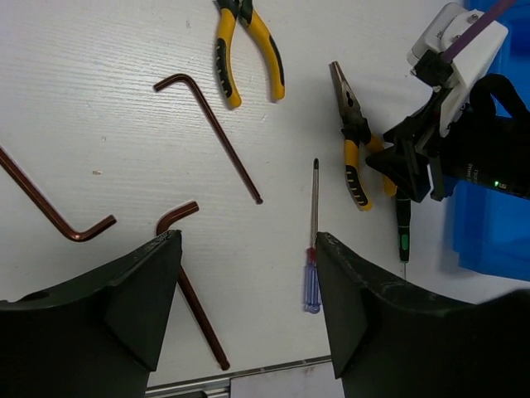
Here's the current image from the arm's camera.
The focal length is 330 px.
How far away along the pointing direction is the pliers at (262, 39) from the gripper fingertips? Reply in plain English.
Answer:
0.227 m along the approach axis.
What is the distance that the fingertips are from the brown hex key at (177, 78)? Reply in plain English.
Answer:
The gap is 0.200 m.
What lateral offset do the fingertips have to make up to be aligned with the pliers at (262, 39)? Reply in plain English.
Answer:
Just about 0.007 m right.
